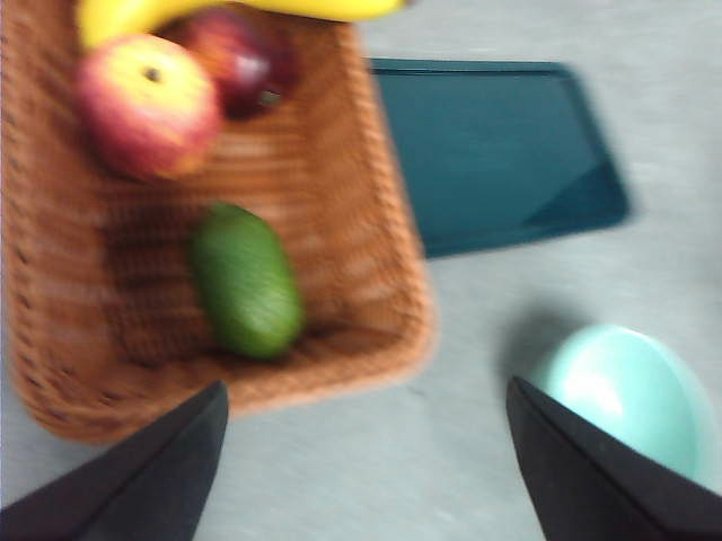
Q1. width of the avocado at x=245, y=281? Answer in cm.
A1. 4.9 centimeters

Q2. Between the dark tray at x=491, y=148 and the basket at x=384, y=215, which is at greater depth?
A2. The dark tray

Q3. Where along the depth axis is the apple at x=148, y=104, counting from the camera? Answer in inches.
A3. 9.8 inches

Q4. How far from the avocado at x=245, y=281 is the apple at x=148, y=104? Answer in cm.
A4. 9.7 centimeters

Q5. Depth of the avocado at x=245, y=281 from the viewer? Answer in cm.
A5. 25.5 centimeters

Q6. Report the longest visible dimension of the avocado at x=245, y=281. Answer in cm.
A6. 8.8 centimeters

